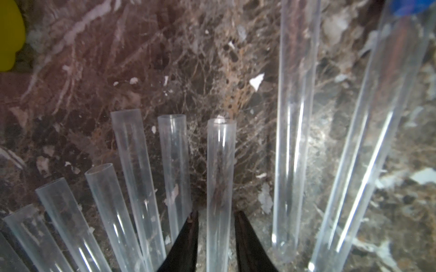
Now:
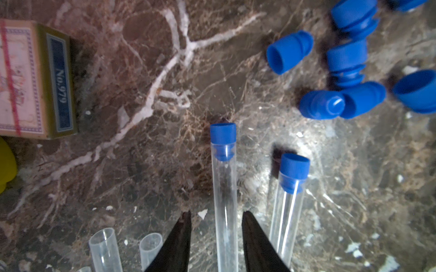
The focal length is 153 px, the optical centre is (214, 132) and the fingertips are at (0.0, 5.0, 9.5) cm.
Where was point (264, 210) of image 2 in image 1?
[349, 70]
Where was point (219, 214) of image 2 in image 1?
[283, 79]
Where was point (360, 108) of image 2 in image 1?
out of view
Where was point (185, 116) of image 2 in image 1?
out of view
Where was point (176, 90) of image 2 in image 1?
out of view
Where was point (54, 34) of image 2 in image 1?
out of view
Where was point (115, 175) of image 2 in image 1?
[141, 29]
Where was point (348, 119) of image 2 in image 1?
out of view
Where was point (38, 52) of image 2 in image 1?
out of view
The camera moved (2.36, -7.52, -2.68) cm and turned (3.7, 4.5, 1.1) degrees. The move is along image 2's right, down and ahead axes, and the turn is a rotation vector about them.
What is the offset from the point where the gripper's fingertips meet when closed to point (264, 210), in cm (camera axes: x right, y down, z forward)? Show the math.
Same point in image 1: (349, 70)
Lens distortion: small
Without the rotation = (349, 70) rotated by (-3.7, -4.5, -1.1) degrees = (325, 82)
Parallax in y = 82 - 210 = -128 px
Pixels from centre = 82 - 132 = -50 px
Depth = (focal length * move down - pixels from centre * move ahead) / parallax = (153 * (-7.52) - (-50) * (-2.68)) / (-128) = (-1150.56 - 134) / (-128) = -1284.56 / (-128) = 10.0 cm
Right of the camera ~ 3.3 cm
Down from the camera ~ 4.8 cm
From the fingertips = (right, down, depth) - fingertips = (3.3, 4.8, 10.0) - (0.0, 5.0, 9.5) = (3.3, -0.2, 0.5) cm
Would the fingertips close on that exact spot? maybe
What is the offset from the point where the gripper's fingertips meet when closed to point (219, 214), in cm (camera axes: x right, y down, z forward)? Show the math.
Same point in image 1: (283, 79)
Lens distortion: small
Without the rotation = (283, 79) rotated by (-3.7, -4.5, -1.1) degrees = (267, 90)
Parallax in y = 90 - 214 = -124 px
Pixels from centre = 90 - 132 = -42 px
Depth = (focal length * move down - pixels from centre * move ahead) / parallax = (153 * (-7.52) - (-42) * (-2.68)) / (-124) = (-1150.56 - 112.56) / (-124) = -1263.12 / (-124) = 10.2 cm
Right of the camera ~ 0.4 cm
Down from the camera ~ 5.2 cm
From the fingertips = (right, down, depth) - fingertips = (0.4, 5.2, 10.2) - (0.0, 5.0, 9.5) = (0.4, 0.2, 0.7) cm
Would the fingertips close on that exact spot? maybe
